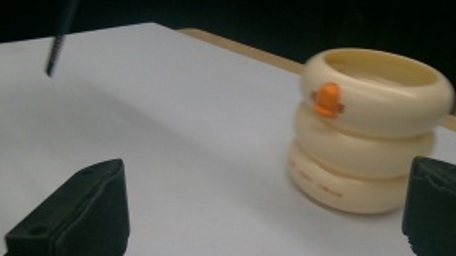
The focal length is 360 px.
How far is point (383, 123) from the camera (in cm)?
21.8
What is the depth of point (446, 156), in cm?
34.8
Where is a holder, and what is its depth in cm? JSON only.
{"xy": [371, 130], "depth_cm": 22.3}
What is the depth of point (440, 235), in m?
0.080
